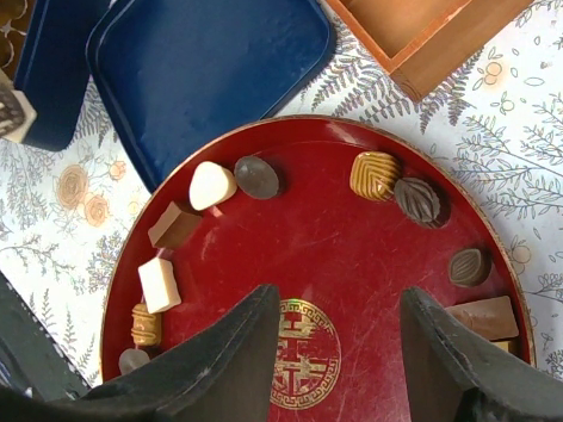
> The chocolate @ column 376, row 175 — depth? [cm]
29.8 cm
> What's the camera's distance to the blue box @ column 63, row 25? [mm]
454 mm
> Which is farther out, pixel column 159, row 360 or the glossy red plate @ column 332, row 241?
the glossy red plate @ column 332, row 241
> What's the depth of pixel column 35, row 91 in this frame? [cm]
44.8 cm
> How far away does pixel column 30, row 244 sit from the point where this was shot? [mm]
496 mm
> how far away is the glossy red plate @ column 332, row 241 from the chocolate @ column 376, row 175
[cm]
5.4 cm
